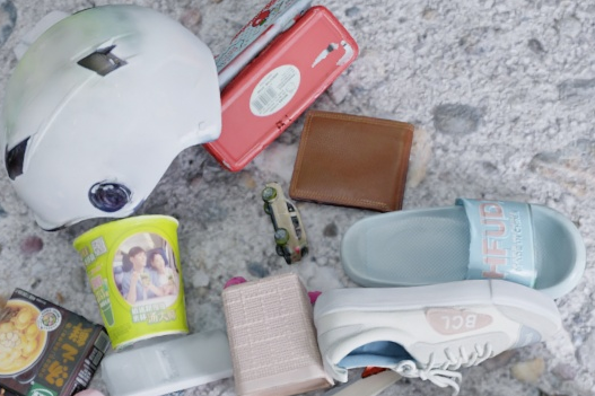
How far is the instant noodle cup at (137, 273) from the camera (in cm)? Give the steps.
Opposite edges: (122, 218), (150, 338)
Real size parallel to the image plane: about 12.9 cm
Size in the image = sqrt((150 - 122)^2 + (338 - 218)^2) = 123 px
Focal length: about 1040 px
Distance from the camera = focal length * real size / size in the image = 1040 * 12.9 / 123 = 109.1 cm
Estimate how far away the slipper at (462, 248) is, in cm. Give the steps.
Opposite edges: (342, 238), (585, 253)
Real size parallel to the image plane: about 24.4 cm
Size in the image = sqrt((585 - 342)^2 + (253 - 238)^2) = 243 px
Distance from the camera = focal length * real size / size in the image = 1040 * 24.4 / 243 = 104.4 cm
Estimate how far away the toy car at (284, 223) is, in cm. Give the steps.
Opposite edges: (272, 182), (296, 262)
Real size parallel to the image plane: about 8.9 cm
Size in the image = sqrt((296 - 272)^2 + (262 - 182)^2) = 84 px
Distance from the camera = focal length * real size / size in the image = 1040 * 8.9 / 84 = 110.2 cm
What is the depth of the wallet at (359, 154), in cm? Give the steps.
Opposite edges: (296, 153), (408, 169)
Real size parallel to the image plane: about 12.1 cm
Size in the image = sqrt((408 - 296)^2 + (169 - 153)^2) = 113 px
Distance from the camera = focal length * real size / size in the image = 1040 * 12.1 / 113 = 111.4 cm
